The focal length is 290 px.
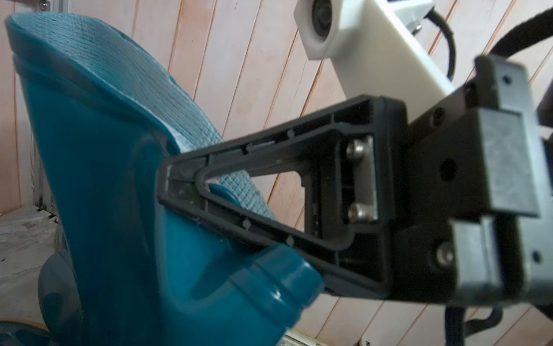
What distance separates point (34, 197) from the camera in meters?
0.567

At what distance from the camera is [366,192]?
9.9 centimetres

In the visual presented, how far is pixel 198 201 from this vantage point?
8.7cm

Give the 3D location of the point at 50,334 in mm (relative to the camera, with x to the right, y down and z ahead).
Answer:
(-233, 155, 270)

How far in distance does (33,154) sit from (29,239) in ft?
0.538

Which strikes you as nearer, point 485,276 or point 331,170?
point 485,276

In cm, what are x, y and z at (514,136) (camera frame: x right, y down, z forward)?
(6.4, -0.9, 8.3)

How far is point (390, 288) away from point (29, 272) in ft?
1.777

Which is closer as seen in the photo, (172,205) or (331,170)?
(172,205)

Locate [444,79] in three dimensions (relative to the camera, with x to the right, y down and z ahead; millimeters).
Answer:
(59, -30, 110)

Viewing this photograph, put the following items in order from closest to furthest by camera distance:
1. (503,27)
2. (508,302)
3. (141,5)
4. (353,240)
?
(508,302) → (353,240) → (503,27) → (141,5)

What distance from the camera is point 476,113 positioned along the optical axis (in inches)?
3.25

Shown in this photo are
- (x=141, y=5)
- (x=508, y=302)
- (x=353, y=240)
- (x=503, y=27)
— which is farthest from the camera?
(x=141, y=5)

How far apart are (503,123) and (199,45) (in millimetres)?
476

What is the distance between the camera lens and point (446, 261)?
0.079m

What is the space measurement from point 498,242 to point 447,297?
19mm

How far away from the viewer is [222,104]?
50.2 centimetres

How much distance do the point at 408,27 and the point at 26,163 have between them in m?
0.674

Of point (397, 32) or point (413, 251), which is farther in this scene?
point (397, 32)

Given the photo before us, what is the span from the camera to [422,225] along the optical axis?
8.8 cm

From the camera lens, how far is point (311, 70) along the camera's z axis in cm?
47.2

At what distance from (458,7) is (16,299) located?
2.352ft

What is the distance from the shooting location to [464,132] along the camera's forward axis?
8.4 cm
